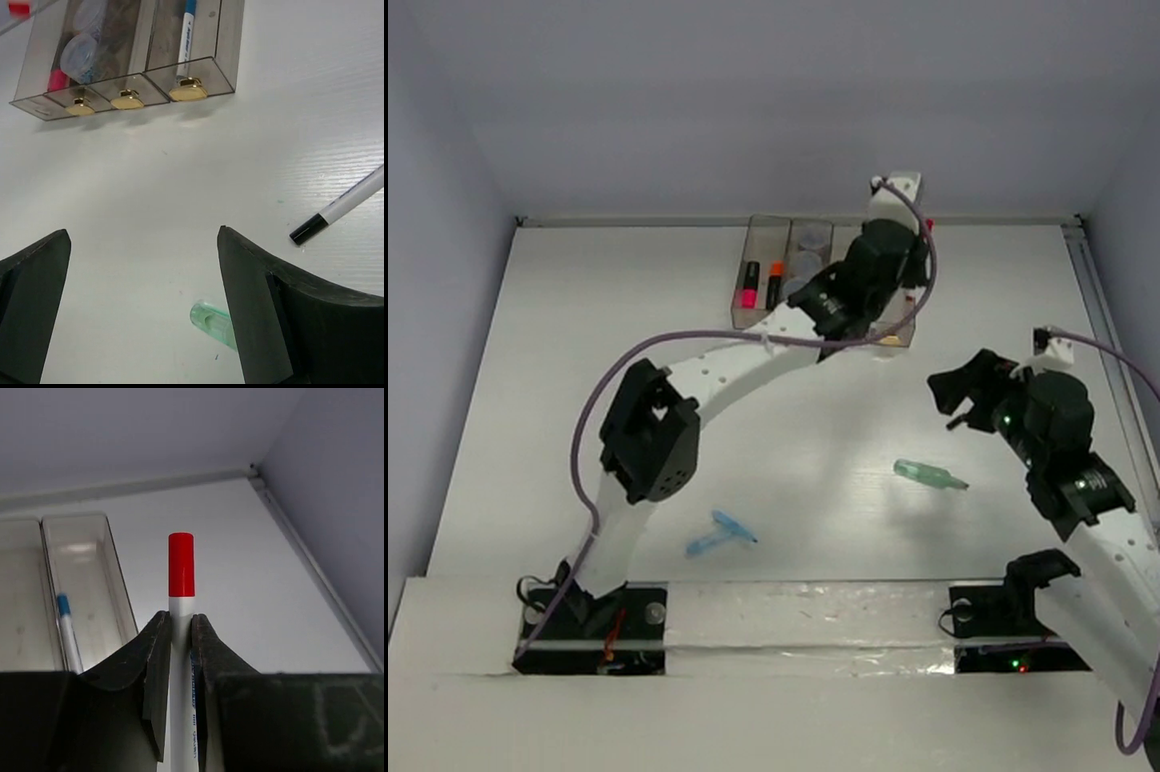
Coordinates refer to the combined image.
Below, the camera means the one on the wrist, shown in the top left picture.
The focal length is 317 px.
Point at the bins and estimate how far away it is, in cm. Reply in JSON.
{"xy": [129, 79], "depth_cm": 34.3}
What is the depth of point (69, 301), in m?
0.392
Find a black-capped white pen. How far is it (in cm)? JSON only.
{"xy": [354, 198], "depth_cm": 25.1}
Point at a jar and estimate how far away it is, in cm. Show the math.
Position in the image: (85, 51)
Opposite edges: (73, 78), (84, 33)
Apparent size = √((84 - 73)² + (78 - 33)²) = 46 px
True size ≈ 6.3 cm
Distance from the camera = focal length × true size / apparent size = 317 × 6.3 / 46 = 43.4 cm
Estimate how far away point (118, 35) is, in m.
0.421
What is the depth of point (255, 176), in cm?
30.3
